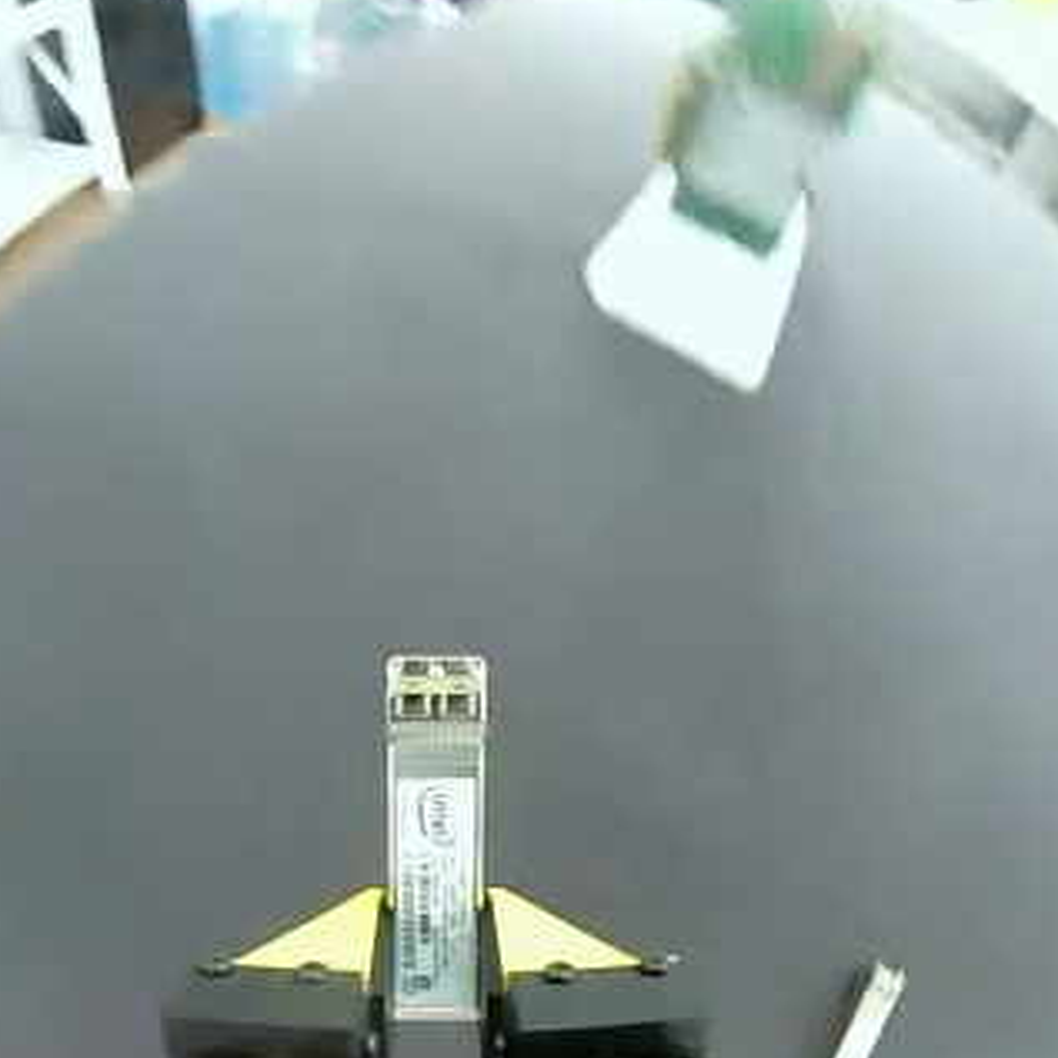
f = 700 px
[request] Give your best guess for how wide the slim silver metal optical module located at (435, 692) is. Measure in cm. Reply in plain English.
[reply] roughly 1.5cm
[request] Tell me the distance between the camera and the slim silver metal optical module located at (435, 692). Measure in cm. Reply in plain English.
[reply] Maybe 11.1cm.
